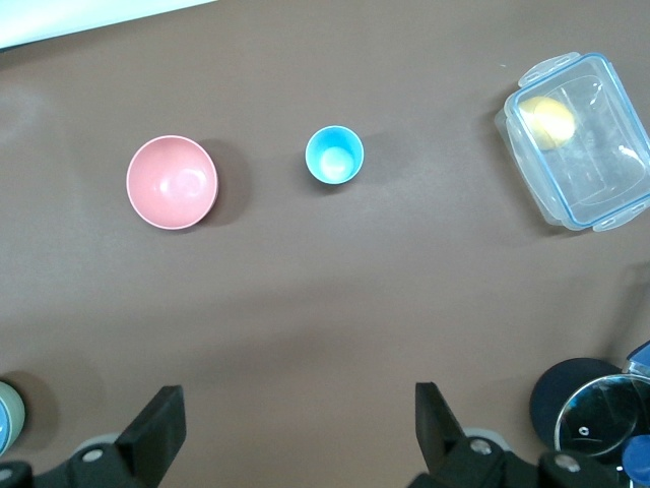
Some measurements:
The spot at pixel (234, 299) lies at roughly 61.7 centimetres from the camera.
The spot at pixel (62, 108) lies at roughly 62.1 centimetres from the camera.
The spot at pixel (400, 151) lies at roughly 58.8 centimetres from the camera.
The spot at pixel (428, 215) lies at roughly 59.0 centimetres from the camera.
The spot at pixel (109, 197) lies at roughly 62.3 centimetres from the camera.
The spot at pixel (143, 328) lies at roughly 63.0 centimetres from the camera.
